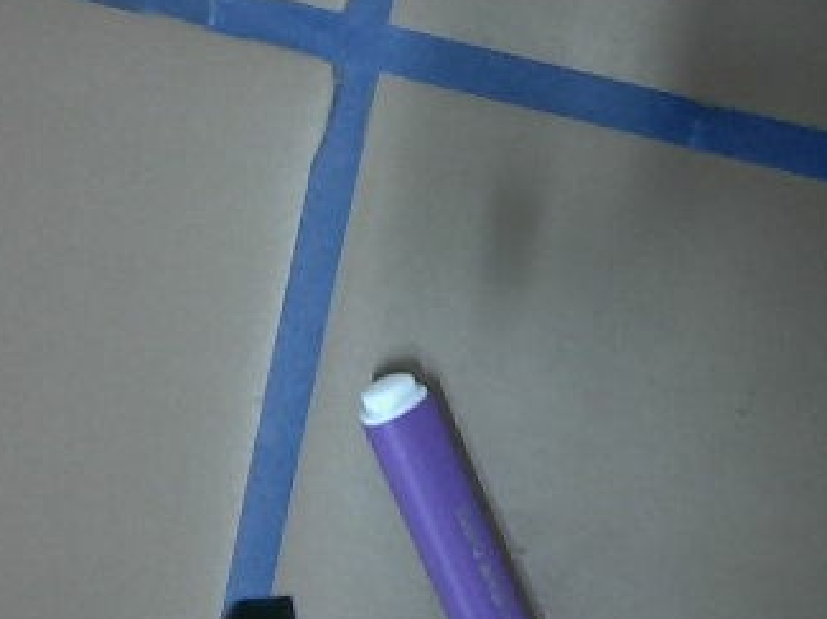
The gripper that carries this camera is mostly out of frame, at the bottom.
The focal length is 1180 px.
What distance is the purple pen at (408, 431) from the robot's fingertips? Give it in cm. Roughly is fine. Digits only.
10

